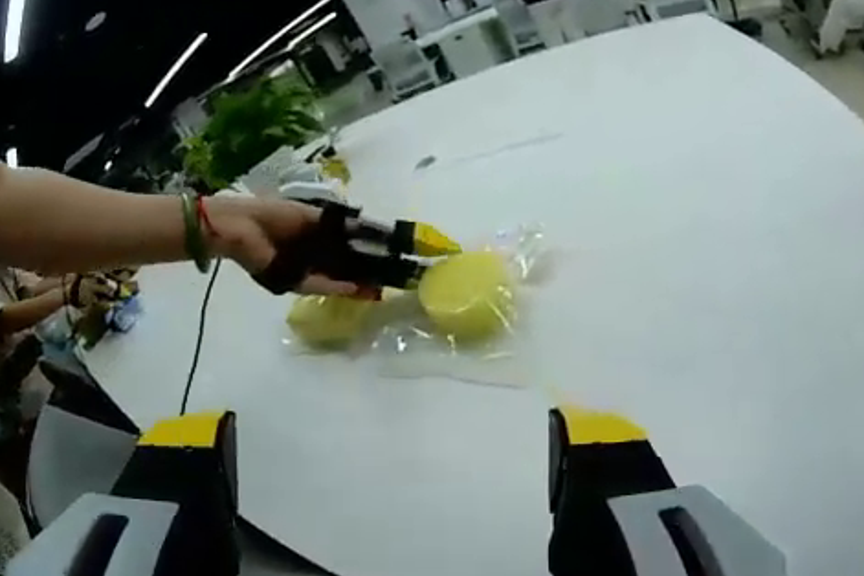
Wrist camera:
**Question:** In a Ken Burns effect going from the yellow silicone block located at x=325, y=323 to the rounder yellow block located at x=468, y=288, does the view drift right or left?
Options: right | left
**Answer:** right

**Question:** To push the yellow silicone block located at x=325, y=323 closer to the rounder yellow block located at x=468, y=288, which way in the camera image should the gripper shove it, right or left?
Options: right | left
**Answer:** right

